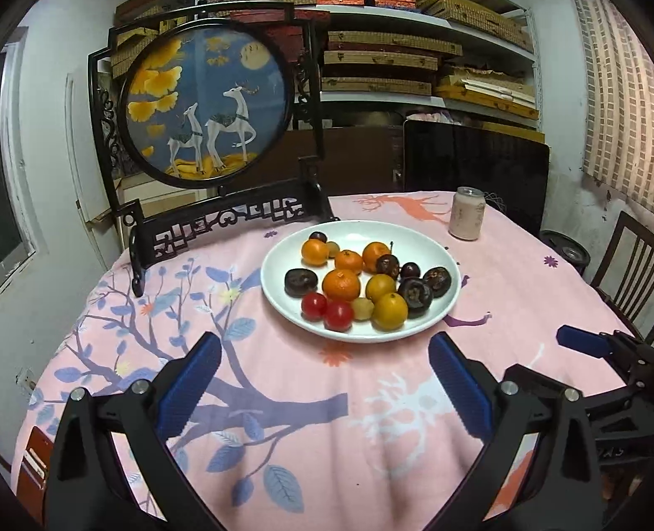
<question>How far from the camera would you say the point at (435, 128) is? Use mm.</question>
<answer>From where the picture was taken, the point at (435, 128) is about 945mm away.</answer>
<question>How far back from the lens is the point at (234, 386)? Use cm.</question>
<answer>Seen from the camera, the point at (234, 386) lies at a depth of 21.3cm.</answer>
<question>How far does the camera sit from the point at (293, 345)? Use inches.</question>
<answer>The point at (293, 345) appears at a camera distance of 10.1in.</answer>
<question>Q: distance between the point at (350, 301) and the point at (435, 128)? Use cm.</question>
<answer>The actual distance between the point at (350, 301) and the point at (435, 128) is close to 102.5cm.</answer>
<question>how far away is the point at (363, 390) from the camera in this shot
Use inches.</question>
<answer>The z-distance from the camera to the point at (363, 390) is 8.3in.</answer>
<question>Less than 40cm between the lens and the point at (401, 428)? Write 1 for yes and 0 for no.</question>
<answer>1</answer>
